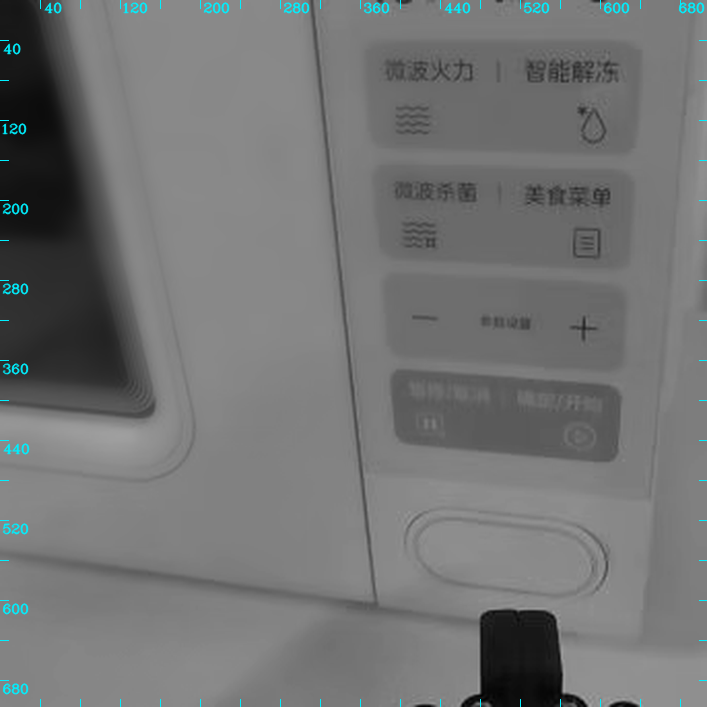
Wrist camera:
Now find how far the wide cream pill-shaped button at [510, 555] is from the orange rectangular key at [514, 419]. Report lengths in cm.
4.6 centimetres
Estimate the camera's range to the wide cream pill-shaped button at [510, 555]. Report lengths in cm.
23.2 centimetres
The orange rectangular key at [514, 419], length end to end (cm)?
5.9 centimetres
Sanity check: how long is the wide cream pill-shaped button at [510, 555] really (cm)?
5.7 centimetres
